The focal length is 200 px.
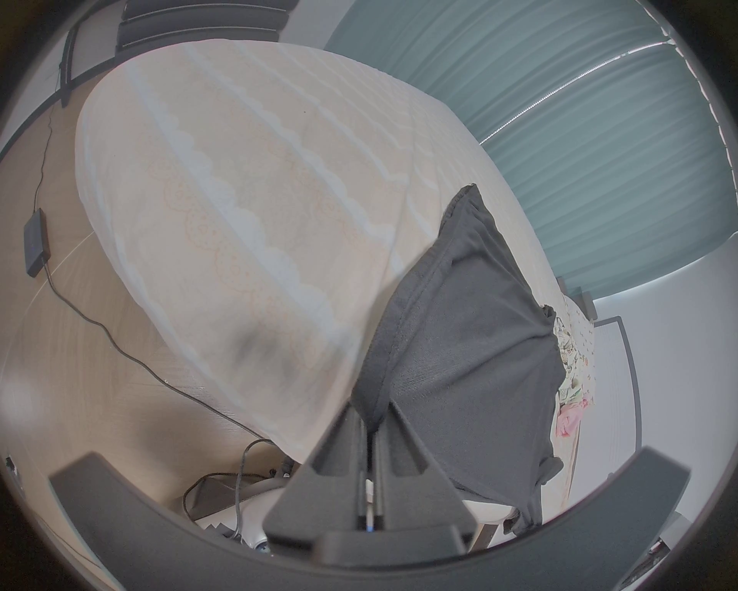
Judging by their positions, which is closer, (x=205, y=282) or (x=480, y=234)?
(x=205, y=282)

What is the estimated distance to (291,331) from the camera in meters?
0.100

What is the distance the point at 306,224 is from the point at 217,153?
0.078m

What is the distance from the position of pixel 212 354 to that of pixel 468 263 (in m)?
0.248

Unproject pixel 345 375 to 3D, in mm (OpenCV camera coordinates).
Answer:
(-13, 47, 112)

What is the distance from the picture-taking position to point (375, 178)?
0.174 metres

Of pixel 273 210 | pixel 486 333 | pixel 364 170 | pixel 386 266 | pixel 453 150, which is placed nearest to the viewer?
pixel 273 210

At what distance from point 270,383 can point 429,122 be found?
616 millimetres

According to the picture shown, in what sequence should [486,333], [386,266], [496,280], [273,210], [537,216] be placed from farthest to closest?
[537,216] → [496,280] → [486,333] → [386,266] → [273,210]

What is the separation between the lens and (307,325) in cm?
10.6

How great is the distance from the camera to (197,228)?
0.083 metres

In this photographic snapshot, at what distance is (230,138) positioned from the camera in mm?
98

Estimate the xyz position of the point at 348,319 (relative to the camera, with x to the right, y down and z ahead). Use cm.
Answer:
(-1.2, 1.4, 12.0)

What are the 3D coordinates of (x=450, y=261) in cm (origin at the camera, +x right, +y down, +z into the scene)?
(8.4, -3.6, 19.5)

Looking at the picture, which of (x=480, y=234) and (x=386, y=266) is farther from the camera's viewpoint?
(x=480, y=234)

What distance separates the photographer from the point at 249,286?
93 mm

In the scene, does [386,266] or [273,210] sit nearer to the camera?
[273,210]

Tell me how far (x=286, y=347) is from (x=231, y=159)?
12.2 cm

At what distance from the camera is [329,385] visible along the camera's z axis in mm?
107

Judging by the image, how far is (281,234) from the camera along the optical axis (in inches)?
4.24

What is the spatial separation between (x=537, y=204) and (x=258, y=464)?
208.7cm

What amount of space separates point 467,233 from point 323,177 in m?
0.182

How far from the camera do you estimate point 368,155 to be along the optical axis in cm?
18.1
